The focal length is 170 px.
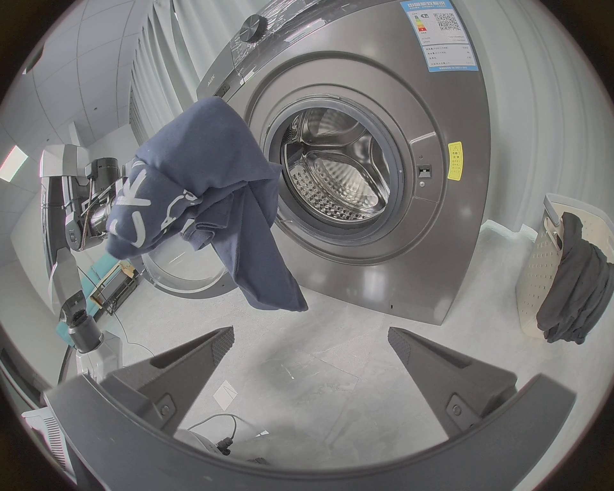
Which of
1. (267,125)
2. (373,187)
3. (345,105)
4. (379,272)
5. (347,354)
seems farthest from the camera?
(373,187)

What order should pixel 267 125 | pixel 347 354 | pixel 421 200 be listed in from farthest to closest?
1. pixel 347 354
2. pixel 267 125
3. pixel 421 200

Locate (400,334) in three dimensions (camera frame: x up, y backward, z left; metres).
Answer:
(-0.053, -0.083, -0.055)

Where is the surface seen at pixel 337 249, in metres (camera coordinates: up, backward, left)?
(-0.013, -0.452, -0.080)

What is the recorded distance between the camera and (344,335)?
20.62 inches

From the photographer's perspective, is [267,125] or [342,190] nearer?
[267,125]

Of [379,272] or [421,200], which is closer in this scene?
[421,200]

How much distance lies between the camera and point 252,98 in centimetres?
26.9

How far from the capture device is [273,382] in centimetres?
45.7

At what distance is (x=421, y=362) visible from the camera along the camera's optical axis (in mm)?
61

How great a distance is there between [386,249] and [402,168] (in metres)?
0.183

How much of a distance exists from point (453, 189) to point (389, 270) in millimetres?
242

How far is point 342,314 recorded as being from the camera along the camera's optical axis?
59.3cm

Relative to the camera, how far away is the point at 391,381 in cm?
35.4

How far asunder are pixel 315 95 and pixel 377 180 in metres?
0.398

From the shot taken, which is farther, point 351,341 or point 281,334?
point 281,334

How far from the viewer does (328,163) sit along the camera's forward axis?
611mm

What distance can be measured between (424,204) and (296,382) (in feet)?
1.943

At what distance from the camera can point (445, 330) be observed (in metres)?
0.392

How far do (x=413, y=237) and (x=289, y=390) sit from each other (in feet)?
1.843

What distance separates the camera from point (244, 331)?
66.8 centimetres

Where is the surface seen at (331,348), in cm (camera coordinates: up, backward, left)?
(-34.7, -50.2, -7.8)

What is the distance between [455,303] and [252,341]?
2.578 feet
